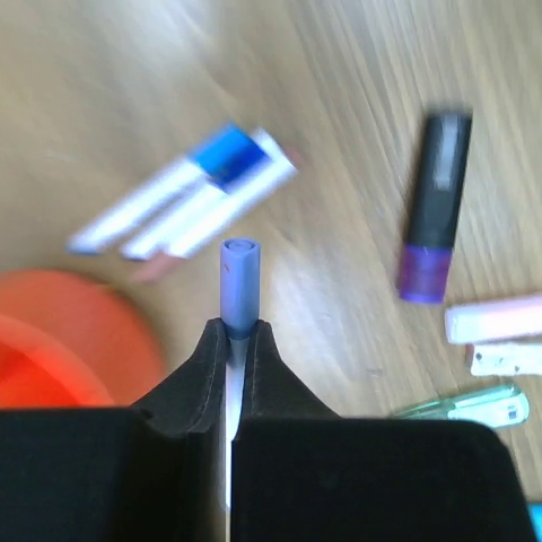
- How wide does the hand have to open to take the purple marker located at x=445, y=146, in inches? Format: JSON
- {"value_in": 1.0}
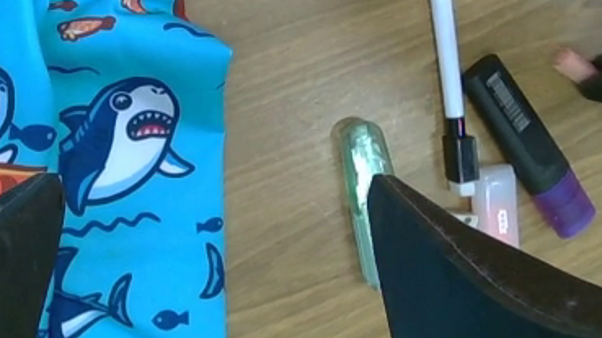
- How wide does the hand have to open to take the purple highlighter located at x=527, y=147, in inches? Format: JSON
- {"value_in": 1.0}
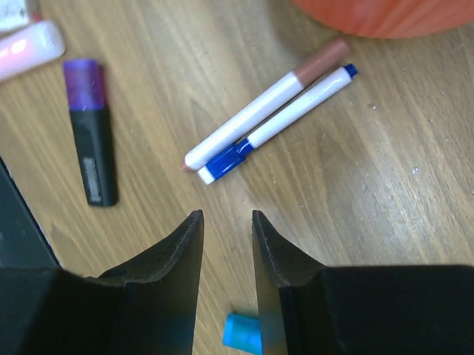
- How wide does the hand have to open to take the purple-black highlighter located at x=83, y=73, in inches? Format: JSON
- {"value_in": 1.0}
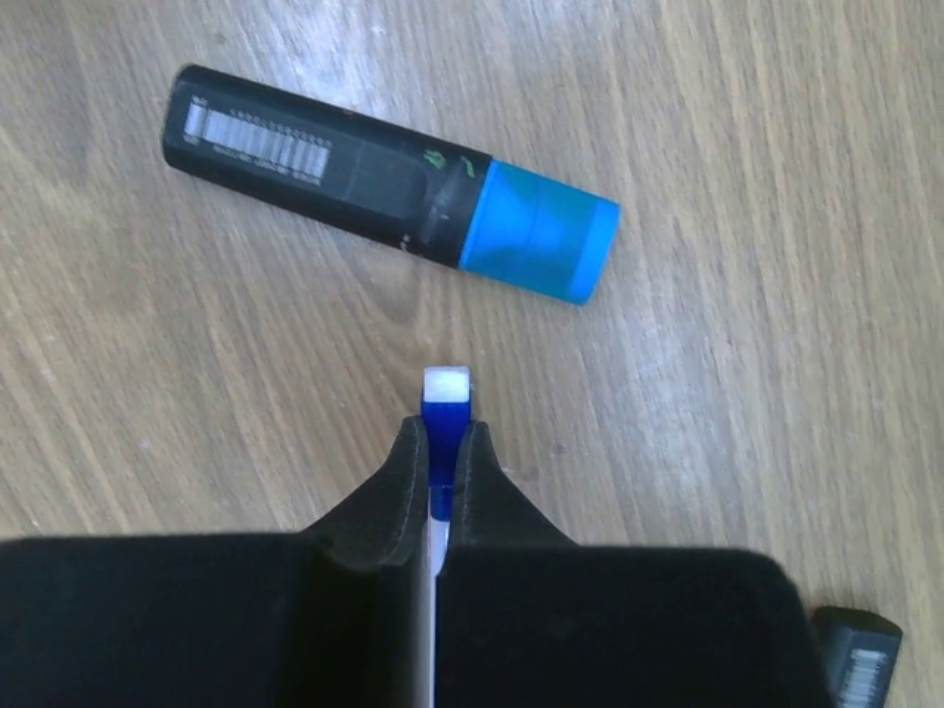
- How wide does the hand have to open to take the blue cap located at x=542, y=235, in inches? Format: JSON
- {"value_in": 1.2}
